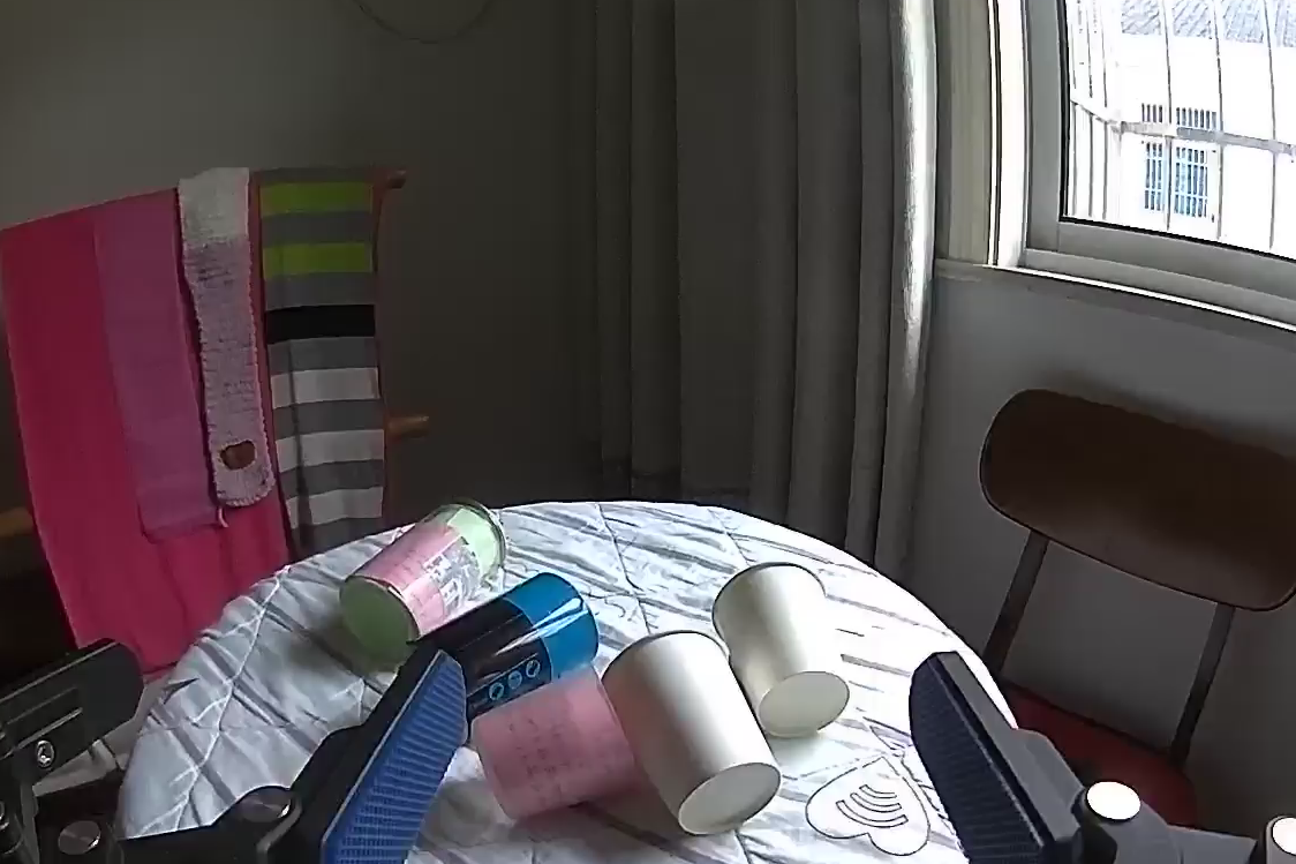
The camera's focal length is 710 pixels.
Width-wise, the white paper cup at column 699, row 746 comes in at 2.2 inches.
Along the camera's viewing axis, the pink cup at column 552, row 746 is 12.0 inches out.
